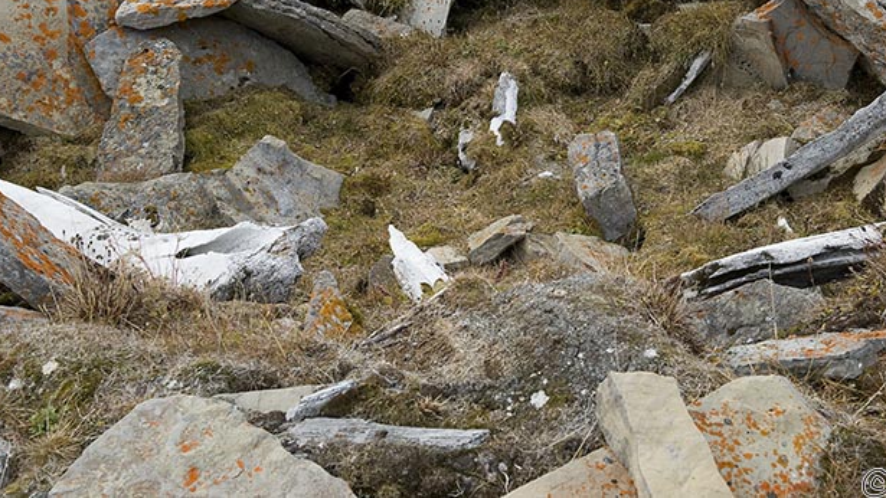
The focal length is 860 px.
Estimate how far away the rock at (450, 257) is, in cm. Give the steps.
Opposite edges: (437, 245), (461, 270)
Physical span ≈ 21.5 cm
Span in pixels = √((461 − 437)² + (270 − 245)²) = 35 px
Depth = focal length × physical span / span in pixels = 860 × 21.5 / 35 = 528.3 cm
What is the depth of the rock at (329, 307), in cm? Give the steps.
Opposite edges: (327, 270), (327, 336)
Physical span ≈ 31.5 cm
Span in pixels = 336 − 270 = 66 px
Depth = focal length × physical span / span in pixels = 860 × 31.5 / 66 = 410.5 cm
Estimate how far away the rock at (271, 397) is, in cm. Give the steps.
Opposite edges: (212, 396), (318, 385)
Physical span ≈ 37.8 cm
Span in pixels = √((318 − 212)² + (396 − 385)²) = 107 px
Depth = focal length × physical span / span in pixels = 860 × 37.8 / 107 = 303.8 cm
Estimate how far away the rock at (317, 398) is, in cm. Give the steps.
Opposite edges: (285, 420), (358, 382)
Physical span ≈ 28.3 cm
Span in pixels = √((358 − 285)² + (420 − 382)²) = 82 px
Depth = focal length × physical span / span in pixels = 860 × 28.3 / 82 = 296.8 cm
